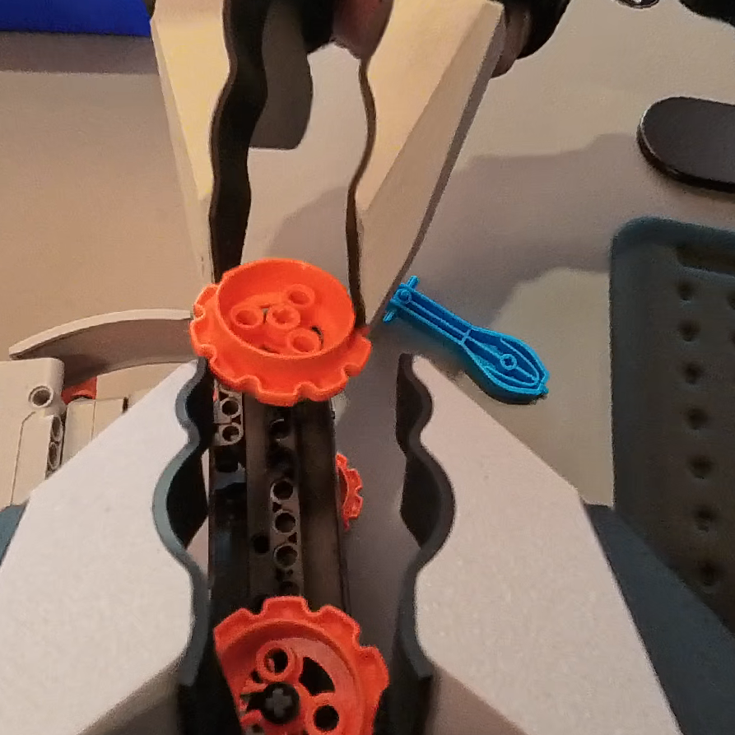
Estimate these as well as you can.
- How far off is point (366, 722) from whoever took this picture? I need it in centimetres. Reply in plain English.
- In camera coordinates, point (366, 722) has a depth of 11.3cm.
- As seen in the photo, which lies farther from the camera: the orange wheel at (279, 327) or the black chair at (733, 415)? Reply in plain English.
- Measured from the camera, the farther of the orange wheel at (279, 327) and the black chair at (733, 415) is the black chair.
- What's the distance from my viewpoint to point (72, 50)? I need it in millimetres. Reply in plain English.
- The estimated depth of point (72, 50) from the camera is 364mm.
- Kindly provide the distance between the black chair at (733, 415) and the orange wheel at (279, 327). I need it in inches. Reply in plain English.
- As the crow flies, the black chair at (733, 415) to the orange wheel at (279, 327) is 9.1in.
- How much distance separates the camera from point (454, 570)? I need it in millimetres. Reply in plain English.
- Along the camera's viewing axis, point (454, 570) is 81mm out.
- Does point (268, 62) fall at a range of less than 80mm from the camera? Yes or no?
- no
